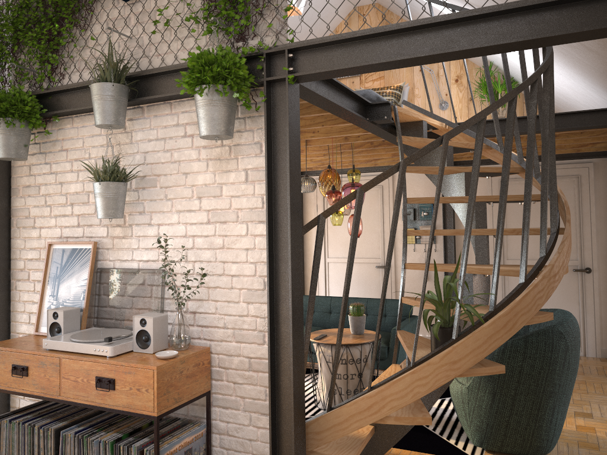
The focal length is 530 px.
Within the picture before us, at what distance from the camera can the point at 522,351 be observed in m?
3.46

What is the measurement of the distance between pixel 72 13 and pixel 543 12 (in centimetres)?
280

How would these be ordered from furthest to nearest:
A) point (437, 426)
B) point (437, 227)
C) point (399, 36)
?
point (437, 227) > point (437, 426) > point (399, 36)

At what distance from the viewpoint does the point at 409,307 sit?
5743 millimetres

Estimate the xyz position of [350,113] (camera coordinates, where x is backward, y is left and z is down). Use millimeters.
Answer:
(-3484, -313, -609)

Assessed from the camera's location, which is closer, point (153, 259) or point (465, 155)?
point (153, 259)

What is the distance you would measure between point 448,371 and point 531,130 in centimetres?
140

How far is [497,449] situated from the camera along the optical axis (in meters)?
3.61

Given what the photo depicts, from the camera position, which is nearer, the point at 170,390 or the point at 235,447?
the point at 170,390

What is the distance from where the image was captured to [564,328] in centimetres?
351

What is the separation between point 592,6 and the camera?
209 cm

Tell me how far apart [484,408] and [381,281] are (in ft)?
12.3

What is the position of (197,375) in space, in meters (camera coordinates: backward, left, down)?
(-2.73, 0.55, 0.89)

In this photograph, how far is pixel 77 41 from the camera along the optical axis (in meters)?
3.38

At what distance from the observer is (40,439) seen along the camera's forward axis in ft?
9.17

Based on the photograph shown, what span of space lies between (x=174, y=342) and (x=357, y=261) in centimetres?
496

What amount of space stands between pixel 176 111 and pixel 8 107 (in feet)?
3.65

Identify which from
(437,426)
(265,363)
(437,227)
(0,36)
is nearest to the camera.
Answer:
(265,363)

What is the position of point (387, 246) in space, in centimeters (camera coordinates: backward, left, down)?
(-730, -117, 58)

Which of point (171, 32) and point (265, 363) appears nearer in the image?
point (265, 363)

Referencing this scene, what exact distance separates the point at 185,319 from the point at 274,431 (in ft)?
2.40

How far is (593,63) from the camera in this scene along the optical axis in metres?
3.78

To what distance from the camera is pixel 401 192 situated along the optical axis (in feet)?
8.80
